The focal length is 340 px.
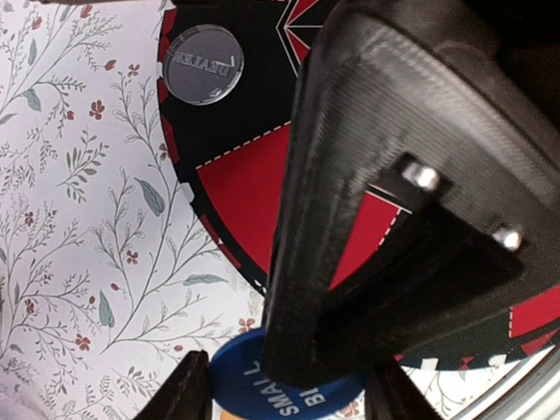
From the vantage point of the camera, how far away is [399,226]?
0.703 ft

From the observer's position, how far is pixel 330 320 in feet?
0.269

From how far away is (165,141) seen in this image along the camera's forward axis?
23.6 cm

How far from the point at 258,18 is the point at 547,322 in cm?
32.1

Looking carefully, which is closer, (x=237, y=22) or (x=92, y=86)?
(x=237, y=22)

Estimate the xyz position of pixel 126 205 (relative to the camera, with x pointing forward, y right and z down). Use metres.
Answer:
(0.246, -0.119, -0.003)

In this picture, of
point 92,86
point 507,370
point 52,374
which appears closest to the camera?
point 507,370

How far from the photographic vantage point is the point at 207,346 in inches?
9.55

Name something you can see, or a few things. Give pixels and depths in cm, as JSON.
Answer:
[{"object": "mat", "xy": [238, 195], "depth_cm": 22.9}, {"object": "silver disc", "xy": [203, 64], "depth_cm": 22.0}, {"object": "blue disc", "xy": [255, 391], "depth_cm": 9.1}]

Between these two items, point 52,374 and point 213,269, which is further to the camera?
point 52,374

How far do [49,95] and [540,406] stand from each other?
526 mm

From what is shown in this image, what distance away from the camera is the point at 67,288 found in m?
0.262

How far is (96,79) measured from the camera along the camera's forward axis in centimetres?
24.5

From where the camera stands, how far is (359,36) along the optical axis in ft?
0.119

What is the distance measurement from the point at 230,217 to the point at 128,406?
21.0 centimetres

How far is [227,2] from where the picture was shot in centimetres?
22.2

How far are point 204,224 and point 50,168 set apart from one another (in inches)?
6.36

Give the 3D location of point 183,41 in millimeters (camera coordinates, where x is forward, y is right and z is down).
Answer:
(220, -71, -122)
